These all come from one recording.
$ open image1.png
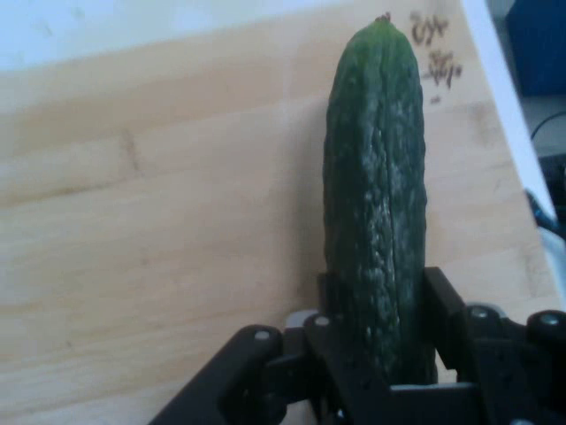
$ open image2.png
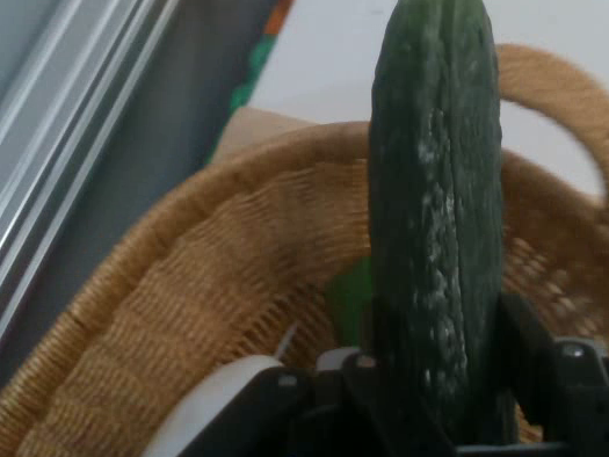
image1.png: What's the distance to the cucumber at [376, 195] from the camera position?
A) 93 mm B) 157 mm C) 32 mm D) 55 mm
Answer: B)
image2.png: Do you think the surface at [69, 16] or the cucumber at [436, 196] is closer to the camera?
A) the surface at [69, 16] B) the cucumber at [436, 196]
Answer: B)
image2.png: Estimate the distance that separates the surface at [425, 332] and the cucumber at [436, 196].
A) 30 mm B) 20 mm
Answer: A)
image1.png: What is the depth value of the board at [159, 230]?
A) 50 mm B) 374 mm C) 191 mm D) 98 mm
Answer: C)
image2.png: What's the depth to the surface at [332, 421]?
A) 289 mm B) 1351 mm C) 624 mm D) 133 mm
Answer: D)
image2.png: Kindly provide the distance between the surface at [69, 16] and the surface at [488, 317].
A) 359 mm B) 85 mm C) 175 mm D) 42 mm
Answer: A)
